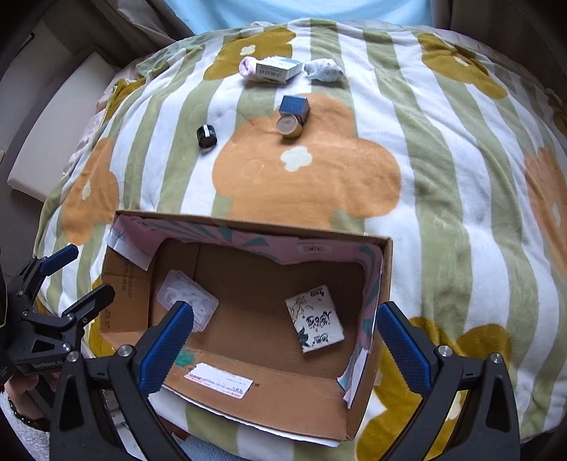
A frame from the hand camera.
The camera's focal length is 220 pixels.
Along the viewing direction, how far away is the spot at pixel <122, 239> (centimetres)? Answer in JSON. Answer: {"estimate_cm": 23.5}
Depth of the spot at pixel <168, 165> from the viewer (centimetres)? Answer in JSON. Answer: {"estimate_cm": 35.9}
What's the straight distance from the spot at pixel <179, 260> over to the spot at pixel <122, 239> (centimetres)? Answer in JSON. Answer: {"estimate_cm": 9.1}
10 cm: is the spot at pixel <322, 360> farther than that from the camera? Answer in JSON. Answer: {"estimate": true}
